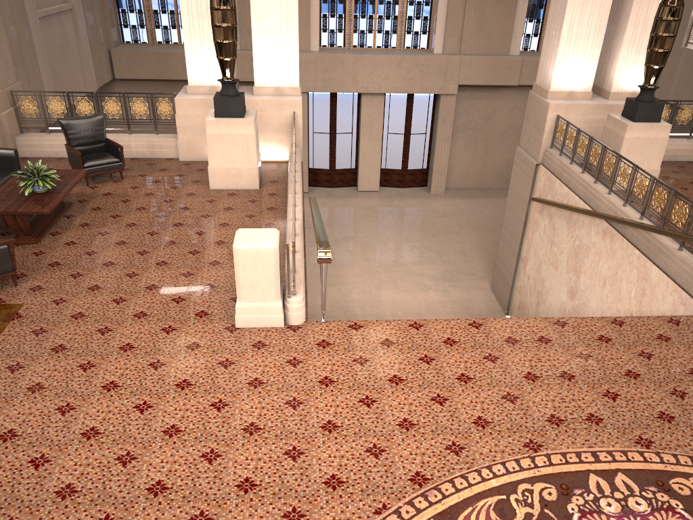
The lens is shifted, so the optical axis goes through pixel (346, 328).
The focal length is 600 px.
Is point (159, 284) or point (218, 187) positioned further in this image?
point (218, 187)

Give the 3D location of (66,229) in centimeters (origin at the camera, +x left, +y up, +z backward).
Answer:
(338, 119, -720)

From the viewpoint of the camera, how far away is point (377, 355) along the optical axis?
16.9 feet

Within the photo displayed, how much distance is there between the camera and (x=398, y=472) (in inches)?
158

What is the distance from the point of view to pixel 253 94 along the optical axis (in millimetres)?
9443

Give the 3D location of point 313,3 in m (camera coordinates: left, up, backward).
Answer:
(0.81, 8.04, -14.74)

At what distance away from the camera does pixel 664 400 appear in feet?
15.6

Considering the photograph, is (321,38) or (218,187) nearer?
(218,187)

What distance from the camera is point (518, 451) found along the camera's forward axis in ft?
13.8

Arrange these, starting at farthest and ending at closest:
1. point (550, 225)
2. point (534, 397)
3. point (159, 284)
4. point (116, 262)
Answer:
point (550, 225)
point (116, 262)
point (159, 284)
point (534, 397)

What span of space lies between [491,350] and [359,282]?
747cm

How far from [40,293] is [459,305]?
7977 millimetres

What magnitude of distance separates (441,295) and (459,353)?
710cm

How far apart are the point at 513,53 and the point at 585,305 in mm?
10016

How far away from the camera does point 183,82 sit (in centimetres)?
1571

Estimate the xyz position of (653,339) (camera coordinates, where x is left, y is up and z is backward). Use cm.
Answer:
(-283, -10, -549)

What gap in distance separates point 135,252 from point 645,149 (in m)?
7.24

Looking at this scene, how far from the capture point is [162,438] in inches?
166

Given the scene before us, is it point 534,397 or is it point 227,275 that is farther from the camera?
point 227,275

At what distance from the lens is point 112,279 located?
20.3ft

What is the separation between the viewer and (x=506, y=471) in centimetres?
405

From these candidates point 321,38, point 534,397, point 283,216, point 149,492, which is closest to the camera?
point 149,492

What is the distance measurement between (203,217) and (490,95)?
11.7 meters
